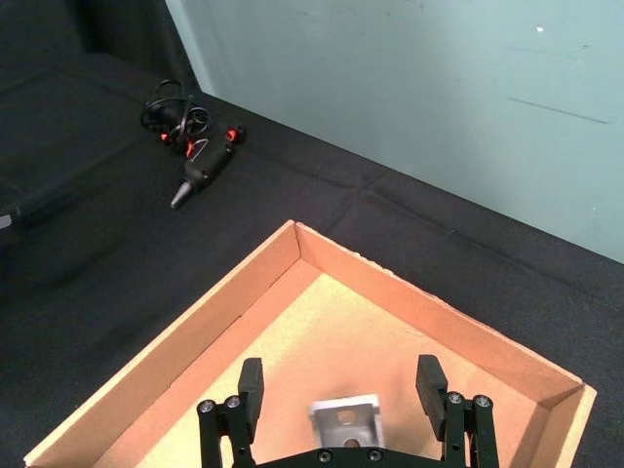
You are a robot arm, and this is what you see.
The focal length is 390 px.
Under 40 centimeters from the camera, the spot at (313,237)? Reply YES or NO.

YES

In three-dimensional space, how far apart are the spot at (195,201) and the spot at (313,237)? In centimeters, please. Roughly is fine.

15

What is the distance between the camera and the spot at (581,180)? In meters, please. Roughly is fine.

0.52

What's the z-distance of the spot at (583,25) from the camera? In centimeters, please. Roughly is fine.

42

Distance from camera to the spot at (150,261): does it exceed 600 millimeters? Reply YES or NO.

NO

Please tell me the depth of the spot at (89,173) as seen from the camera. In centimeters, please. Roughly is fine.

40

